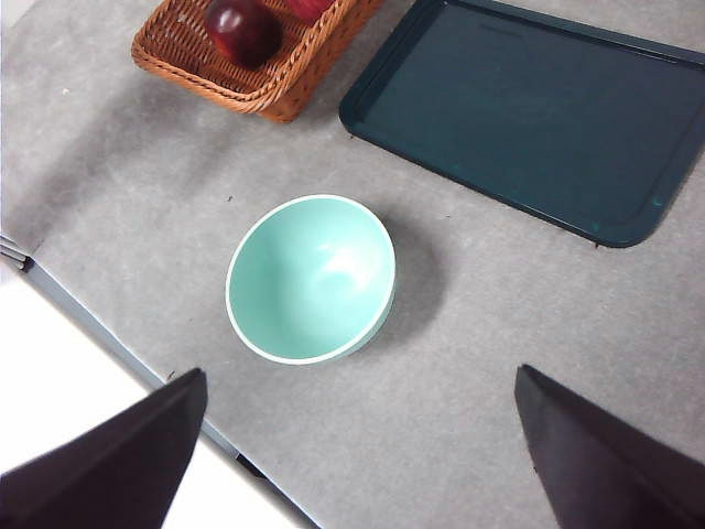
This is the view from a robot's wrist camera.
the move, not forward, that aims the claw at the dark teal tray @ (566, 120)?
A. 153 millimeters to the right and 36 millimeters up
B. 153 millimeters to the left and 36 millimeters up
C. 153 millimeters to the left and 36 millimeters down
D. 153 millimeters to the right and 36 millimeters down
A. 153 millimeters to the right and 36 millimeters up
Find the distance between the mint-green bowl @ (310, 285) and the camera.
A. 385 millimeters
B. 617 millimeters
A. 385 millimeters
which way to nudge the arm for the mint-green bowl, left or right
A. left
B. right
A. left
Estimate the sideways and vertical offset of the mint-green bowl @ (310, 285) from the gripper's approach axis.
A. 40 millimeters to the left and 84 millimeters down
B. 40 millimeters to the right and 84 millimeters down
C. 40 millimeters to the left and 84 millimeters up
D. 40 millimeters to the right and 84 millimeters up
A. 40 millimeters to the left and 84 millimeters down
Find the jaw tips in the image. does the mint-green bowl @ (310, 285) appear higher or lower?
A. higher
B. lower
A. higher
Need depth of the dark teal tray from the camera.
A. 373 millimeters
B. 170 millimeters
A. 373 millimeters
